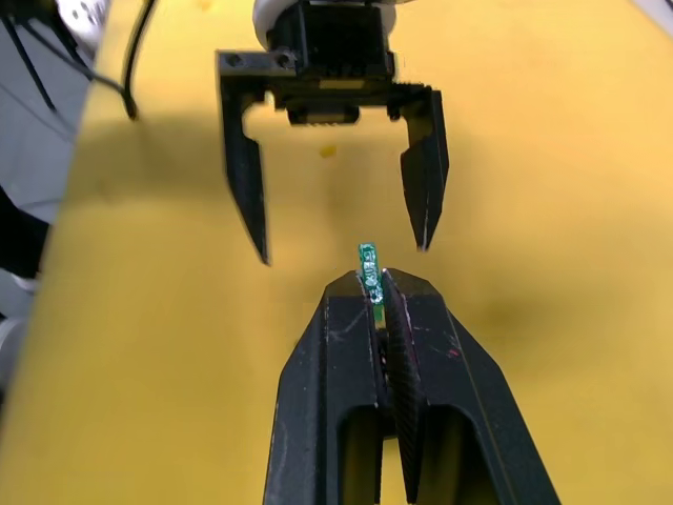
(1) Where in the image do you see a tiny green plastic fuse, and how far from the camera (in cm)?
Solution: x=367, y=262, 10.9 centimeters
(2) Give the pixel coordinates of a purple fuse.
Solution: Not in this picture.
